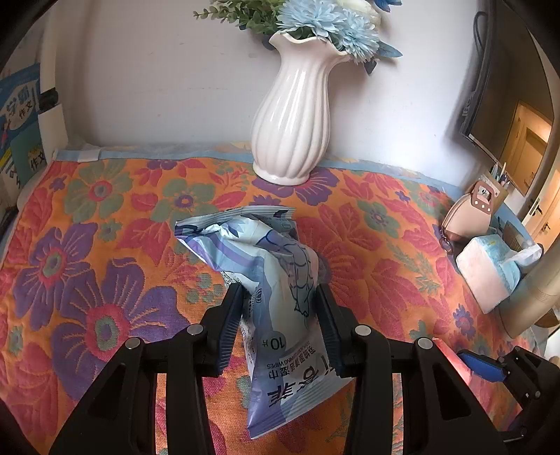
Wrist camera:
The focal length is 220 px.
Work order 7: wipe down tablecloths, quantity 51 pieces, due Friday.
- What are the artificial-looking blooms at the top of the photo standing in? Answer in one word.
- Vase
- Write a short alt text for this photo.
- Robot gripper over a colorful tabletop
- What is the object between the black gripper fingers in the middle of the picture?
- It is a crumpled, shiny plastic wrapper or packet in silver and blue.
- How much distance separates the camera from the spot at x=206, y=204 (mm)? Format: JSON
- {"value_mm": 201}
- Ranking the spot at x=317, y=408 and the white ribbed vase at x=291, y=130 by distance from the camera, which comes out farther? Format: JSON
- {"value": "white ribbed vase at x=291, y=130"}
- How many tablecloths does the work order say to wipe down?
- 51 pieces
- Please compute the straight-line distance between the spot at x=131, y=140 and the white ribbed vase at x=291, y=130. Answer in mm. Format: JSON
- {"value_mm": 270}
